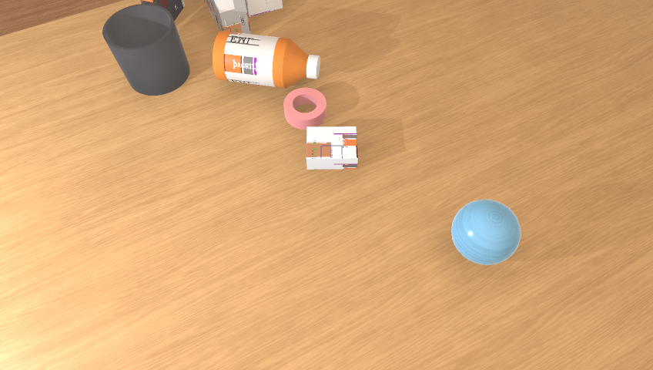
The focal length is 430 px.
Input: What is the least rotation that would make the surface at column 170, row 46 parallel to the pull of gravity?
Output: 0 degrees
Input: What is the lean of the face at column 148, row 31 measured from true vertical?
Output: 1 degree
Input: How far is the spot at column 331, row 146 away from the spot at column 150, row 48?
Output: 9.9 inches
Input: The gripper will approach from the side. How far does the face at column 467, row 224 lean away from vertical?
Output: 40 degrees
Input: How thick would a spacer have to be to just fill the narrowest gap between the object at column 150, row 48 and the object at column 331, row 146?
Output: 7.8 inches
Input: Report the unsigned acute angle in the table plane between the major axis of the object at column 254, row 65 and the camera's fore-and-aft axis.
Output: 80 degrees
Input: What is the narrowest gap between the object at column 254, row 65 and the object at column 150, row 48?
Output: 1.9 inches
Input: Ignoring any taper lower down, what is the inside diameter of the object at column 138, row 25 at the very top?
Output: 3.2 inches
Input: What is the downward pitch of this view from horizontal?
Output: 59 degrees
